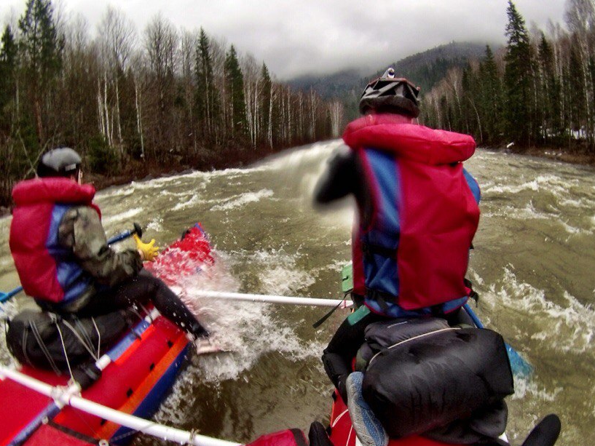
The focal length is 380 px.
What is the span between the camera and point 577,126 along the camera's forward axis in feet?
108

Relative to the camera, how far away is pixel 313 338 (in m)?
4.38

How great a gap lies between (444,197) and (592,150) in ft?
104

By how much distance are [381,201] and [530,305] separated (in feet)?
13.8

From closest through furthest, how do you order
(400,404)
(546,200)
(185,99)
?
(400,404) → (546,200) → (185,99)

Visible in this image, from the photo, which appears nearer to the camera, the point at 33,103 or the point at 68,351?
the point at 68,351

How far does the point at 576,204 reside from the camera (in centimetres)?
1039

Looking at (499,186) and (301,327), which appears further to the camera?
(499,186)

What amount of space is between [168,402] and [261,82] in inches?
1764

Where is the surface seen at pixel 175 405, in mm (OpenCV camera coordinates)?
(-1140, 1707, 3484)

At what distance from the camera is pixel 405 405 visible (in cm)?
150

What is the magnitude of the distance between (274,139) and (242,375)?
4401 cm

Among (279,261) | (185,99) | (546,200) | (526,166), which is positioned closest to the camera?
(279,261)

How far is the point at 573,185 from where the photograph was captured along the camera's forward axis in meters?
14.2

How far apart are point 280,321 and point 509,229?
18.6 ft

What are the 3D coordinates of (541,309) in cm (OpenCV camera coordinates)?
(313, 111, 467)

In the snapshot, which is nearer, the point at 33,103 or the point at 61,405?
the point at 61,405

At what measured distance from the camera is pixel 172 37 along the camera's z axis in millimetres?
35500

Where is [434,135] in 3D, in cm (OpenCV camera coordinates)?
(64, -40, 174)

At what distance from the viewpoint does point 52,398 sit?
254cm

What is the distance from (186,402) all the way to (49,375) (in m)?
1.19

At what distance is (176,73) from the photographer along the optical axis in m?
35.4

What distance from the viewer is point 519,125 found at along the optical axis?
36207 millimetres
